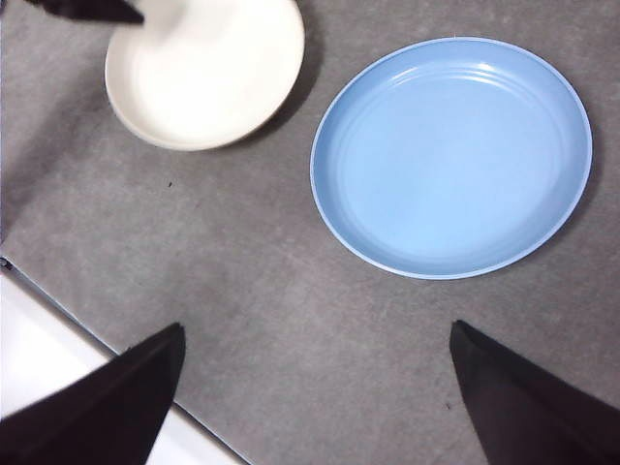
The gripper is lined up with the white plate @ column 199, row 77 once it moves 4.8 inches left and 2.2 inches up.
Right now, the blue plate @ column 450, row 164 is 9.9 inches from the gripper tips.
The axial distance from the jaws to the white plate @ column 199, row 77 is 14.7 inches.
